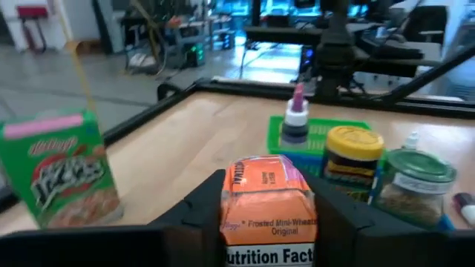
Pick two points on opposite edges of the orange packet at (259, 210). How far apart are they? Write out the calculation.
Actual size ≈ 3.0 cm
Edges: (221, 210), (315, 210)
Size in pixels = 315 - 221 = 94 px
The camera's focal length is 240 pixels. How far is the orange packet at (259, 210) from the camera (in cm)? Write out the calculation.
Distance = focal length × actual size / size in pixels = 240 × 3.0 / 94 = 7.7 cm
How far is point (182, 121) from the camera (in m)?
0.51
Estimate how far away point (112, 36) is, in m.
5.16
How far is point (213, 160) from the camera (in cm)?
38.2
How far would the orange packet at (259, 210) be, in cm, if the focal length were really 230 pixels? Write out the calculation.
Distance = focal length × actual size / size in pixels = 230 × 3.0 / 94 = 7.3 cm
